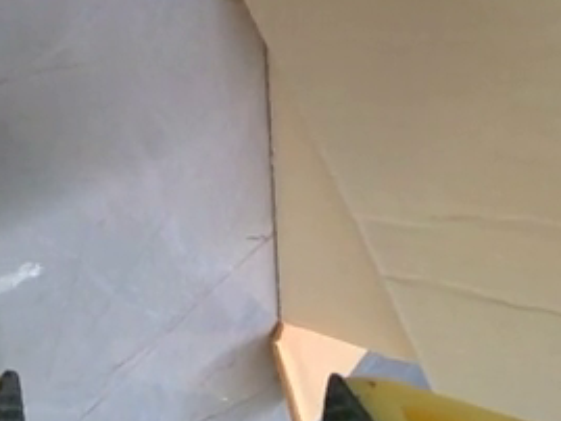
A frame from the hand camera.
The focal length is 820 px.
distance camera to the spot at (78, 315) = 106mm
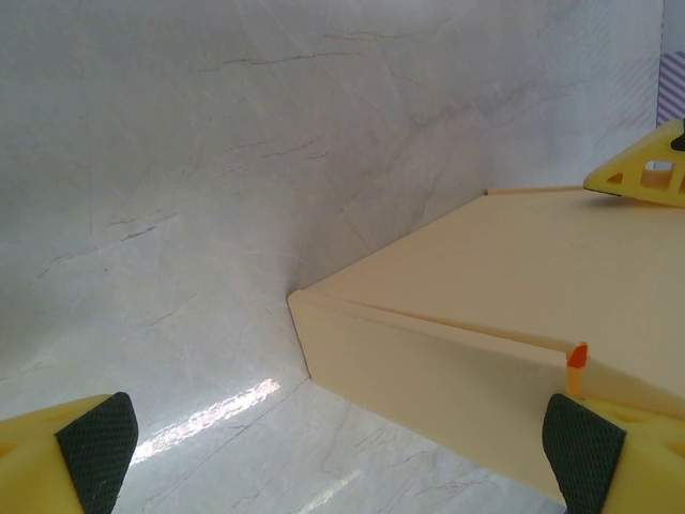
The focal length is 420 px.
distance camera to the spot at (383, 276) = 159mm
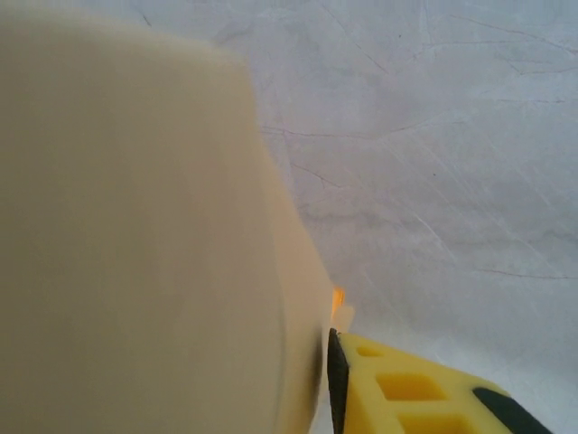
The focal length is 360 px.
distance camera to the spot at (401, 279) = 154mm
